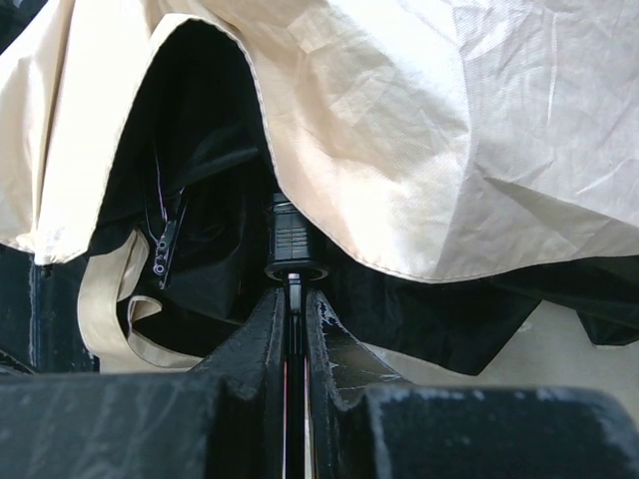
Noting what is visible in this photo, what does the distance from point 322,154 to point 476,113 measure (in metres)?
0.045

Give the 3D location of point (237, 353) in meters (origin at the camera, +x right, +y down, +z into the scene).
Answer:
(-0.017, 0.024, 0.089)

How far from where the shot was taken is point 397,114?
128 mm

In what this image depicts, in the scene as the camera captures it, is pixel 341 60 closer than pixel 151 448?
No

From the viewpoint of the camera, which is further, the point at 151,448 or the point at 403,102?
the point at 403,102

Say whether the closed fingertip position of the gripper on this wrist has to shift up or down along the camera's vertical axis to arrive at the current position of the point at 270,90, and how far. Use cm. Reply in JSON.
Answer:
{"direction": "up", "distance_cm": 7.2}

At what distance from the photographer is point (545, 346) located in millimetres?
270

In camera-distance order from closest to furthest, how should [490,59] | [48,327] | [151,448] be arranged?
[151,448] < [490,59] < [48,327]

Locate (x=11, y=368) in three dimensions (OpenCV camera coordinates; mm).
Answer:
(-169, 71, 228)

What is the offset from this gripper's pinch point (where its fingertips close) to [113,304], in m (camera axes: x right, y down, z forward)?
(-0.096, 0.005, 0.065)

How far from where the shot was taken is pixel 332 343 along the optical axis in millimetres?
95

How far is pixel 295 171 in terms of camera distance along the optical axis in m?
0.127

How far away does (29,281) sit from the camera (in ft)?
1.303

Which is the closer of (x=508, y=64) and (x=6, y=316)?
(x=508, y=64)

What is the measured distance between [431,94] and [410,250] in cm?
4.5

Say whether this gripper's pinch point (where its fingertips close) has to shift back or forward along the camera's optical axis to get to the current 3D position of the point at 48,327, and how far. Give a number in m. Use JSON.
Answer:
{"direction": "forward", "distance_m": 0.235}

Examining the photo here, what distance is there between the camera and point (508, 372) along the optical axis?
0.895ft

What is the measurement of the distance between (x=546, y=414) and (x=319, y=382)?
0.153 feet

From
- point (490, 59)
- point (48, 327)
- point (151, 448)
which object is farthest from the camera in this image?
point (48, 327)

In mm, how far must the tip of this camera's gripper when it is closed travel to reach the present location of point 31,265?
366

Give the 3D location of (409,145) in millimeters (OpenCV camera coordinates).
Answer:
(27, -28, 130)

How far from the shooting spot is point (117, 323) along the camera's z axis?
0.214 meters

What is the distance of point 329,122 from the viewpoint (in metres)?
0.132

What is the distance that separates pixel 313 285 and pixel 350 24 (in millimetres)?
78

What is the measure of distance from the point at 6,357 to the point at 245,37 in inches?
8.63

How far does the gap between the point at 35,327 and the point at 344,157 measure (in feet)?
1.252

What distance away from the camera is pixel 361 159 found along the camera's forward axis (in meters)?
0.134
